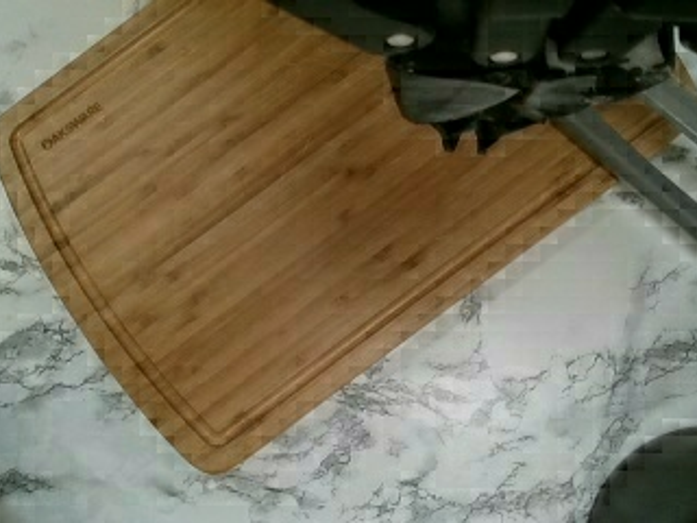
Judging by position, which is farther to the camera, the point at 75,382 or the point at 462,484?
the point at 75,382

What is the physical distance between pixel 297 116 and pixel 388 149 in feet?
0.217

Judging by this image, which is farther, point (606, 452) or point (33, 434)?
point (33, 434)

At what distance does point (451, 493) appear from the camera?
427mm

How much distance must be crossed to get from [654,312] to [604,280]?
0.036 meters

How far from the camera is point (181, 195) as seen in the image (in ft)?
1.488

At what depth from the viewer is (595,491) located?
41.8 centimetres

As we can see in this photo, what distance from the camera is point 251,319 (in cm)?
43.5

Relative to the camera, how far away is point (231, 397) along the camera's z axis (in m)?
0.432

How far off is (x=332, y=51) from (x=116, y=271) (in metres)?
0.208

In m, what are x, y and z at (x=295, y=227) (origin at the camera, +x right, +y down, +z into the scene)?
(-0.035, -0.022, 0.440)

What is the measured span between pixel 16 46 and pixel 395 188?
0.307 m

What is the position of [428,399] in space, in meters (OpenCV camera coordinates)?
(0.052, 0.090, 0.437)

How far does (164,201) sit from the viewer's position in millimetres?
455

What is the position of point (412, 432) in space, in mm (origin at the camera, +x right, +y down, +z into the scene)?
(41, 110, 435)

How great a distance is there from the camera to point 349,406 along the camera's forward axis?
441mm

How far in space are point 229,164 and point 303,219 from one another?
6.4 centimetres

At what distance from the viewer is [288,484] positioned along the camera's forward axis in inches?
17.24

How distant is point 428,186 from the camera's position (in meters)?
0.435

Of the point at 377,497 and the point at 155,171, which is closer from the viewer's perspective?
the point at 377,497

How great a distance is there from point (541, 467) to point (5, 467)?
353mm
